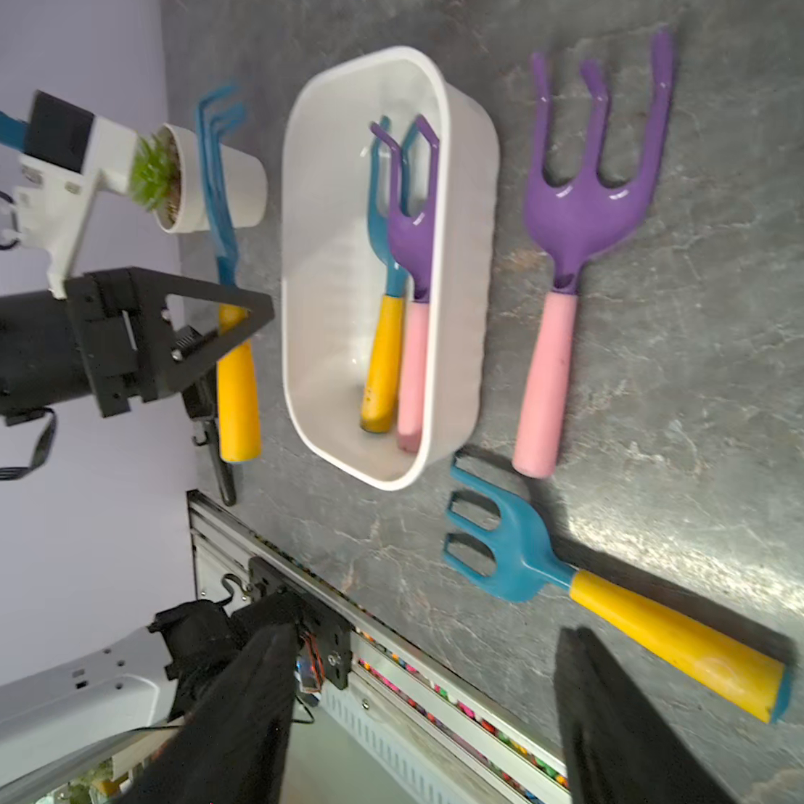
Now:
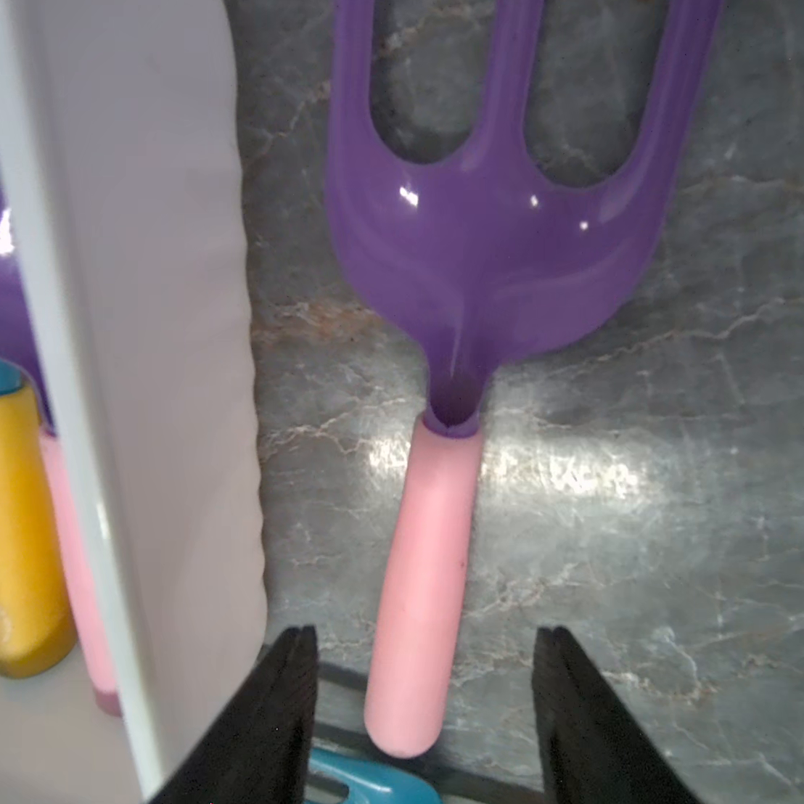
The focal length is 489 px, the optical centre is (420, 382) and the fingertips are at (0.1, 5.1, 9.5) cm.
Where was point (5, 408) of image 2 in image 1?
[397, 303]
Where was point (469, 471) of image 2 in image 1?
[567, 312]
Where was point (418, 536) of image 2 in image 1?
[543, 344]
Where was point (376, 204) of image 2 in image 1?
[541, 204]
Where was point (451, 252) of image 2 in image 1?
[565, 218]
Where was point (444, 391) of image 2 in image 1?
[560, 276]
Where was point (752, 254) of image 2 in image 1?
[694, 208]
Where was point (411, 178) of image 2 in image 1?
[553, 192]
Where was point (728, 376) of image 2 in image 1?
[691, 266]
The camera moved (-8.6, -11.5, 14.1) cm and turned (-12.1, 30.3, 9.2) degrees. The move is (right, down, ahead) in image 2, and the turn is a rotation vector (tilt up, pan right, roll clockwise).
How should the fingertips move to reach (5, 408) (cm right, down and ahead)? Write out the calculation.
Same point in image 1: (397, 303)
Lens distortion: small
Without the rotation = (397, 303) rotated by (12.1, -30.3, -9.2) degrees = (63, 192)
Disparity in y = 192 − 408 = -216 px
Pixels from centre = 192 − 382 = -190 px
Depth = (focal length × move down − pixels from centre × move ahead) ÷ disparity = (489 × (-11.5) − (-190) × 14.1) ÷ (-216) = (-5623.5 − (-2679)) ÷ (-216) = -2944.5 ÷ (-216) = 13.6 cm
Right of the camera = (x − centre x) × depth ÷ focal length = (5 − 420) × 13.6 ÷ 489 = -11.5 cm
Down from the camera = (y − centre y) × depth ÷ focal length = (408 − 382) × 13.6 ÷ 489 = 0.7 cm
From the fingertips = (right, down, depth) − fingertips = (-11.5, 0.7, 13.6) − (0.1, 5.1, 9.5) = (-11.6, -4.4, 4.1) cm
Would the fingertips close on that exact spot? no
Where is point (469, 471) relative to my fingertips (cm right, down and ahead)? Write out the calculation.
Same point in image 1: (567, 312)
Lens distortion: small
Without the rotation = (567, 312) rotated by (12.1, -30.3, -9.2) degrees = (280, 198)
Disparity in y = 198 − 471 = -273 px
Pixels from centre = 198 − 382 = -184 px
Depth = (focal length × move down − pixels from centre × move ahead) ÷ disparity = (489 × (-11.5) − (-184) × 14.1) ÷ (-273) = (-5623.5 − (-2594.4)) ÷ (-273) = -3029.1 ÷ (-273) = 11.1 cm
Right of the camera = (x − centre x) × depth ÷ focal length = (469 − 420) × 11.1 ÷ 489 = 1.1 cm
Down from the camera = (y − centre y) × depth ÷ focal length = (471 − 382) × 11.1 ÷ 489 = 2.0 cm
From the fingertips = (right, down, depth) − fingertips = (1.1, 2.0, 11.1) − (0.1, 5.1, 9.5) = (1.0, -3.1, 1.6) cm
Would the fingertips close on that exact spot? no
